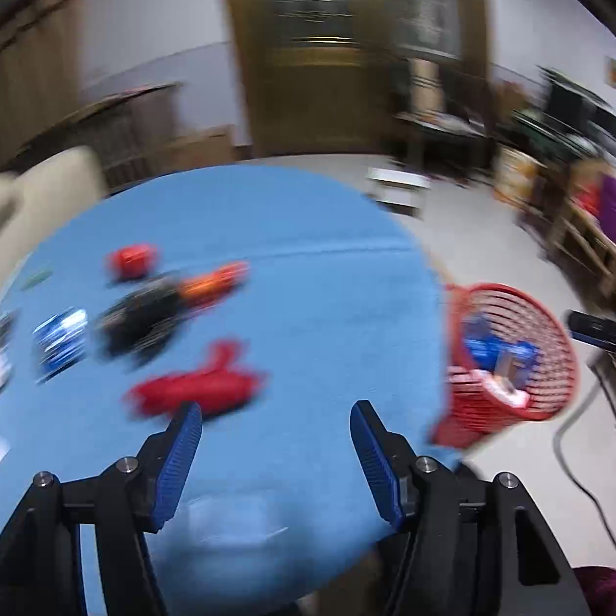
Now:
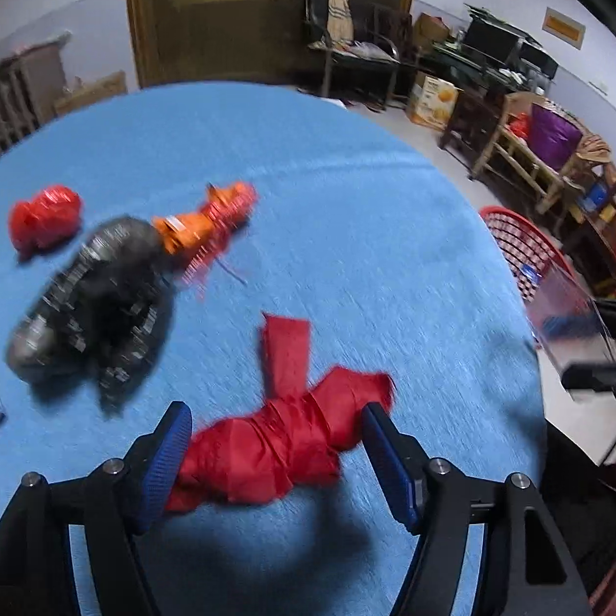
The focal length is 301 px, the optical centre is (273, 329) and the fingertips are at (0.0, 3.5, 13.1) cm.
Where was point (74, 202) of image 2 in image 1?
[149, 256]
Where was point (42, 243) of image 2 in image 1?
[124, 276]
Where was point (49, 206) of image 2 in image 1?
[129, 259]
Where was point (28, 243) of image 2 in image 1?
[115, 275]
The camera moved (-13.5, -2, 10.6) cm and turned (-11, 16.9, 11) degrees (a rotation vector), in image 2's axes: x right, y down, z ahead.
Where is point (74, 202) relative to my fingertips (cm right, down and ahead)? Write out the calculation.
Same point in image 1: (149, 256)
Lens distortion: too large to triangulate
Estimated depth ~ 18.5 cm
Right of the camera ~ -15.8 cm
Down from the camera ~ -10.1 cm
From the fingertips = (right, down, depth) - fingertips = (-15.8, -10.1, 18.5) - (0.0, 3.5, 13.1) = (-15.8, -13.6, 5.4) cm
Is that point where the fingertips would close? no
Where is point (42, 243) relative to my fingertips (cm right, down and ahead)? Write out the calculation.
Same point in image 1: (124, 276)
Lens distortion: too large to triangulate
Estimated depth ~ 17.8 cm
Right of the camera ~ -18.2 cm
Down from the camera ~ -6.8 cm
From the fingertips = (right, down, depth) - fingertips = (-18.2, -6.8, 17.8) - (0.0, 3.5, 13.1) = (-18.2, -10.3, 4.7) cm
Is that point where the fingertips would close? no
